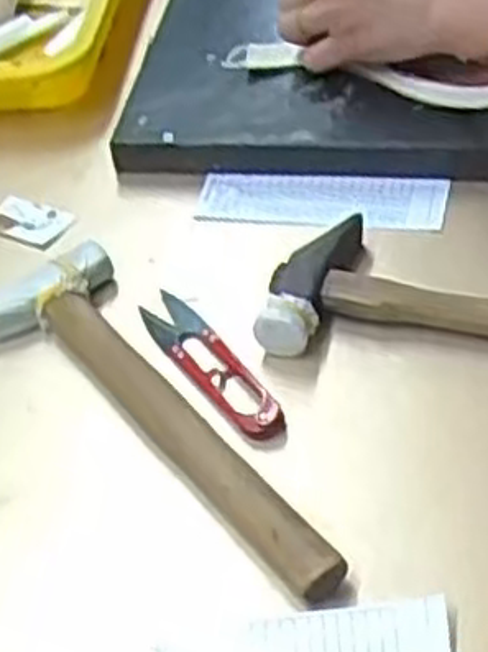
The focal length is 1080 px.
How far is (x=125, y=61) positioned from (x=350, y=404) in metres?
0.329

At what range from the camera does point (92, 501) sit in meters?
0.497

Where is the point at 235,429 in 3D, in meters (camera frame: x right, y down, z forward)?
(-0.004, 0.050, 0.512)

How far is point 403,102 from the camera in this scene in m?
0.637

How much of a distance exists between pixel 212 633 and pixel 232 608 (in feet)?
0.043

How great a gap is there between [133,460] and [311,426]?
0.281ft

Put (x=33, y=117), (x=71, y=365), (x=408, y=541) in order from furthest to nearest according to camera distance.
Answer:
(x=33, y=117) → (x=71, y=365) → (x=408, y=541)

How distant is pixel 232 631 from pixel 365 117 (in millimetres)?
325

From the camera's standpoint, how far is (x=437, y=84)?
0.625m

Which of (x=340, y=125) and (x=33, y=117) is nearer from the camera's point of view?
(x=340, y=125)

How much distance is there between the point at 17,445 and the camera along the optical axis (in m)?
0.527

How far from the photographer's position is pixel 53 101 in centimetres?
72.4

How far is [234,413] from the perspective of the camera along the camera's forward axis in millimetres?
516

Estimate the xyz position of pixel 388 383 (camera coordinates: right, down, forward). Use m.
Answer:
(0.072, 0.029, 0.532)

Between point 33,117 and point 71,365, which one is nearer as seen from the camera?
point 71,365

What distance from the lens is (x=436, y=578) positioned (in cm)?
44.5

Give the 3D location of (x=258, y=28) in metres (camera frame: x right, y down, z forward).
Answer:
(0.011, -0.185, 0.700)

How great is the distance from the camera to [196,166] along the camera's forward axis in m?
0.649

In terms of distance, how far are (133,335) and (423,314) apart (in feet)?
0.491

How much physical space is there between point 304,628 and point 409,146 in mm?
301

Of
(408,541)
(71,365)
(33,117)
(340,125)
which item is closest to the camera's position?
(408,541)

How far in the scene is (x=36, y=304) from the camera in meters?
0.574
